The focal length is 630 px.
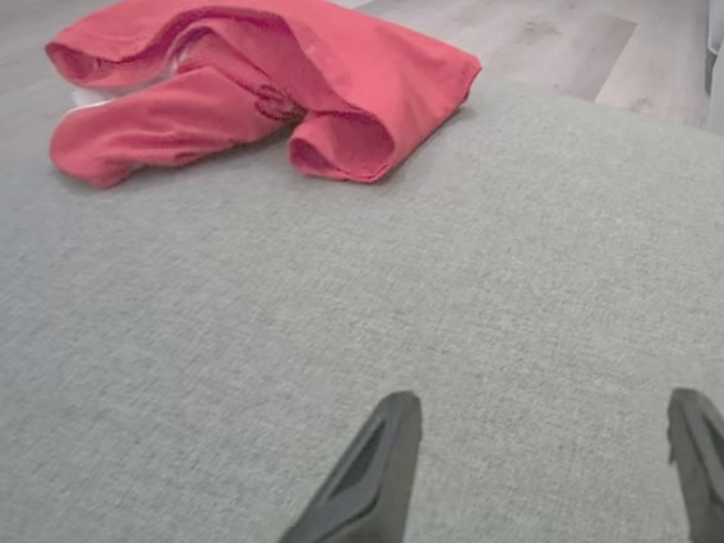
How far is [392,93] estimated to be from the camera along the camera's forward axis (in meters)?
0.334

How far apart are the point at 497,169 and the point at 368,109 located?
7.4 centimetres

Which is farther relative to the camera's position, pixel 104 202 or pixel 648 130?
pixel 648 130

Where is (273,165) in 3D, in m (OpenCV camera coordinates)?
(-0.040, -0.051, 0.340)

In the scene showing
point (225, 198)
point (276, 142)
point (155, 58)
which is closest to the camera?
point (225, 198)

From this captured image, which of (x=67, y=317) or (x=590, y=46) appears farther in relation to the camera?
(x=590, y=46)

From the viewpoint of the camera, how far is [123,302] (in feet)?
0.855

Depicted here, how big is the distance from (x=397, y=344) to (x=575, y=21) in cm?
215.6

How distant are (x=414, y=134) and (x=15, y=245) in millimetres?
179

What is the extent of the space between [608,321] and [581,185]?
0.110m

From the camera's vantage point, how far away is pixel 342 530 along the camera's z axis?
7.6cm

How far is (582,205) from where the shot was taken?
308 mm

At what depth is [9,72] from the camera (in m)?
1.371

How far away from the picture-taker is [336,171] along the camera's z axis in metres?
0.325

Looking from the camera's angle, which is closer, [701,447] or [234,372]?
[701,447]

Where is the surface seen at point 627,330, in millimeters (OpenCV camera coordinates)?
(104, 22, 233)

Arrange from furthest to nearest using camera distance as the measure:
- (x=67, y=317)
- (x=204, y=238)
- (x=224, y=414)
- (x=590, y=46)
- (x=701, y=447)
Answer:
(x=590, y=46) > (x=204, y=238) > (x=67, y=317) > (x=224, y=414) > (x=701, y=447)

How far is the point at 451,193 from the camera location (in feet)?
1.032

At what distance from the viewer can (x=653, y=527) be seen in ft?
0.558

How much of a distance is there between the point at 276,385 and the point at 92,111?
0.184 m

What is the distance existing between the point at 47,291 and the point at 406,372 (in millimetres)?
138

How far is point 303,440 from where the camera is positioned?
0.678 feet

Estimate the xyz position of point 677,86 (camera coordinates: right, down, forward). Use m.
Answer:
(0.864, -0.533, 1.656)
